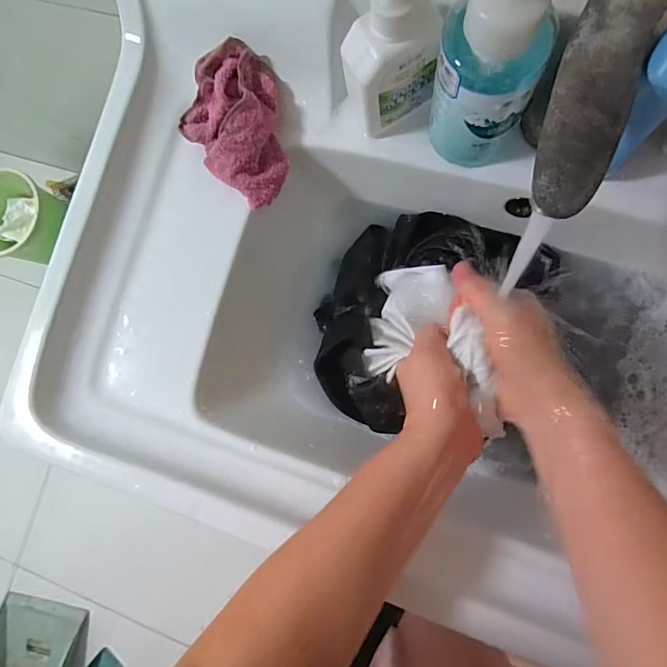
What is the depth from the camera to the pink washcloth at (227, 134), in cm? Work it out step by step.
Edge pixels: (251, 49), (251, 209)
True size across the view ≈ 14.7 cm
Apparent size = 209 − 49 = 160 px
Focal length ≈ 440 px
Depth = focal length × true size / apparent size = 440 × 14.7 / 160 = 40.4 cm
